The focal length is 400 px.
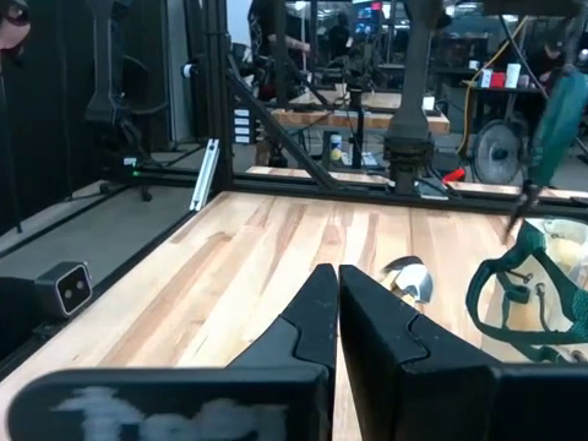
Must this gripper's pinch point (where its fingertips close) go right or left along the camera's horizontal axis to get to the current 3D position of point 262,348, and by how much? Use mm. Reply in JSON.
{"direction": "left", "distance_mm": 19}

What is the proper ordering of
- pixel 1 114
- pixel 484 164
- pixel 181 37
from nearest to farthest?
pixel 1 114, pixel 484 164, pixel 181 37

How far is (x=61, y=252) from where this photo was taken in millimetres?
2289

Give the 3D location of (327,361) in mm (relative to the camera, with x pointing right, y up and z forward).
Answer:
(5, -21, 59)

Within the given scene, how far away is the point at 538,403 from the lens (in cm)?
3.4

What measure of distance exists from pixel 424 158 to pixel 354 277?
686mm

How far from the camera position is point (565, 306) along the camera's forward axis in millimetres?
230

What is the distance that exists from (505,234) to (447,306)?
0.258 metres

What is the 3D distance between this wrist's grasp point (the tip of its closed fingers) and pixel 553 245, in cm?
31.4

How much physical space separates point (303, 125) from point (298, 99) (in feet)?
1.347

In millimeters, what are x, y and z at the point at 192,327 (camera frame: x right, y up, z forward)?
(-107, -114, 428)

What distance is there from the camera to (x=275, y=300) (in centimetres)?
47.3

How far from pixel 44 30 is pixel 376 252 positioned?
2.941 meters

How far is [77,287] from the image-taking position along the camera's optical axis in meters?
0.443

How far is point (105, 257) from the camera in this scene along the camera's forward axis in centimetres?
223.0

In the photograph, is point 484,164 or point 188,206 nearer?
point 188,206

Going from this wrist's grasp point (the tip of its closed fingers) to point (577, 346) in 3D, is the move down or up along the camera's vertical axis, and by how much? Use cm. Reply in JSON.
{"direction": "down", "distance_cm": 5.4}

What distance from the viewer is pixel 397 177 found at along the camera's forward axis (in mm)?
755

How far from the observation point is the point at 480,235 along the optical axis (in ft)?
2.094

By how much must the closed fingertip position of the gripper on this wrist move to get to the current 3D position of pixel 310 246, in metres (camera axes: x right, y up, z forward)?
(0.012, -0.022, 0.491)

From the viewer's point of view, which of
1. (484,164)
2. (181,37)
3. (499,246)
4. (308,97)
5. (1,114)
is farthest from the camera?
(181,37)

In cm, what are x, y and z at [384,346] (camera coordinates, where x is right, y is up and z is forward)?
(1.5, -2.1, 6.7)

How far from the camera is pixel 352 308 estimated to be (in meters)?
0.086

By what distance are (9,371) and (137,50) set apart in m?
3.305

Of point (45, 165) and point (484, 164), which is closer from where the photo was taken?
point (45, 165)

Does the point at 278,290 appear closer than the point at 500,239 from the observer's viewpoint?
Yes

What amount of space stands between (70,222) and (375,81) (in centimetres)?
215.4
